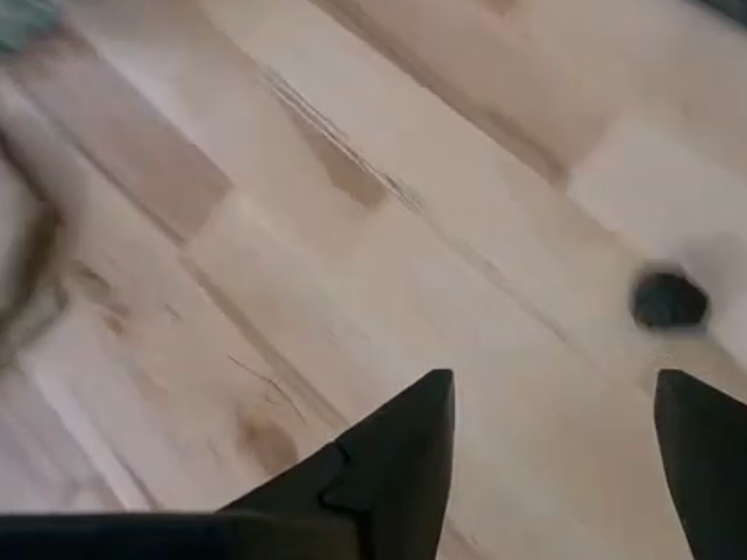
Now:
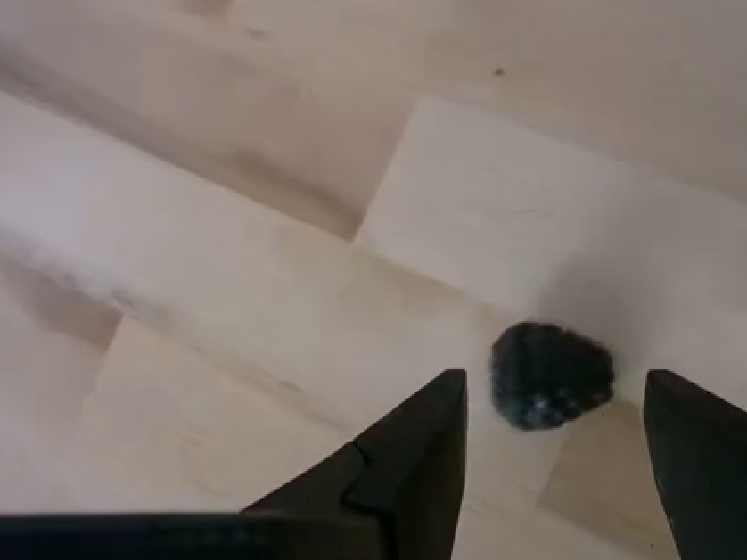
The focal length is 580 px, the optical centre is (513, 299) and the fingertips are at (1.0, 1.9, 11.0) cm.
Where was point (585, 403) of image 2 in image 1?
[689, 319]
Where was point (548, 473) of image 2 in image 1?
[647, 364]
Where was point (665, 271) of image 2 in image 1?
out of view
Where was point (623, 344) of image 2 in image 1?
[717, 299]
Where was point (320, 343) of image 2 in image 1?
[519, 246]
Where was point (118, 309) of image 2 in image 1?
[387, 186]
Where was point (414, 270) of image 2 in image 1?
[593, 216]
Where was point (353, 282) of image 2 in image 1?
[547, 213]
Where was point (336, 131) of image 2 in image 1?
[563, 112]
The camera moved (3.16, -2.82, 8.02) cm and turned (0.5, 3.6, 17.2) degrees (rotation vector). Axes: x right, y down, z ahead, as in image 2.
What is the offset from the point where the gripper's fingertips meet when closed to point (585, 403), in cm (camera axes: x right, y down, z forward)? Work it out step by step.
Match in image 1: (689, 319)
Lens distortion: small
Without the rotation = (689, 319) rotated by (-0.5, -3.6, -17.2) degrees = (649, 277)
Shift in y = 277 - 403 = -126 px
Pixels from centre = 277 - 299 = -22 px
Depth = (focal length * move down - pixels from centre * move ahead) / shift = (580 * (-2.82) - (-22) * 8.02) / (-126) = (-1635.6 - (-176.44)) / (-126) = -1459.16 / (-126) = 11.6 cm
Right of the camera = (x - centre x) * depth / focal length = (585 - 513) * 11.6 / 580 = 1.4 cm
Down from the camera = (y - centre y) * depth / focal length = (403 - 299) * 11.6 / 580 = 2.1 cm
Offset = (right, down, depth) - fingertips = (1.4, 2.1, 11.6) - (1.0, 1.9, 11.0) = (0.4, 0.2, 0.6) cm
Between the fingers? maybe
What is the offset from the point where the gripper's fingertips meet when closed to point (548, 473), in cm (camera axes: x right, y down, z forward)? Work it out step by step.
Match in image 1: (647, 364)
Lens distortion: small
Without the rotation = (647, 364) rotated by (-0.5, -3.6, -17.2) degrees = (623, 332)
Shift in y = 332 - 473 = -141 px
Pixels from centre = 332 - 299 = 33 px
Depth = (focal length * move down - pixels from centre * move ahead) / shift = (580 * (-2.82) - 33 * 8.02) / (-141) = (-1635.6 - 264.66) / (-141) = -1900.26 / (-141) = 13.5 cm
Right of the camera = (x - centre x) * depth / focal length = (548 - 513) * 13.5 / 580 = 0.8 cm
Down from the camera = (y - centre y) * depth / focal length = (473 - 299) * 13.5 / 580 = 4.0 cm
Offset = (right, down, depth) - fingertips = (0.8, 4.0, 13.5) - (1.0, 1.9, 11.0) = (-0.2, 2.1, 2.5) cm
Between the fingers? no
